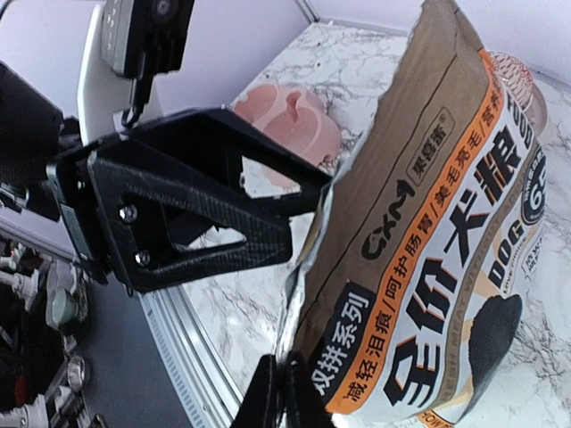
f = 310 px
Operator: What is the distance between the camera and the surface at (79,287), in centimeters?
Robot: 81.7 cm
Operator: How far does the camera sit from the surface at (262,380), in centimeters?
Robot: 7.5 cm
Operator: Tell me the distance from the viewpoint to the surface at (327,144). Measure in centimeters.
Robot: 50.4 cm
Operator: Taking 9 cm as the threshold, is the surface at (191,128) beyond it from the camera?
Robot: yep
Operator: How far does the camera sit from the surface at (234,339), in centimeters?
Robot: 46.5 cm
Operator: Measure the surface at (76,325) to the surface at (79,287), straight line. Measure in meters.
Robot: 0.124 m
